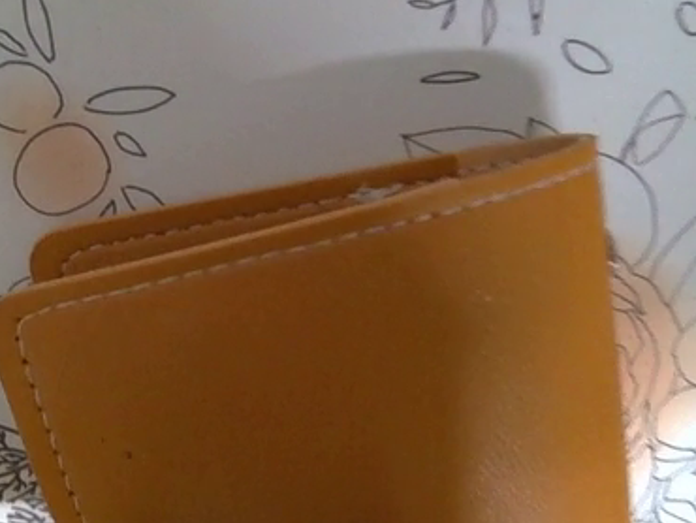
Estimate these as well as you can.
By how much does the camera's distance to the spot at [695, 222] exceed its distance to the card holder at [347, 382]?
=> 2.8 cm
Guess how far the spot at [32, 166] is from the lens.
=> 9.2 cm
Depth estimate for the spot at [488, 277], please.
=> 8.7 cm
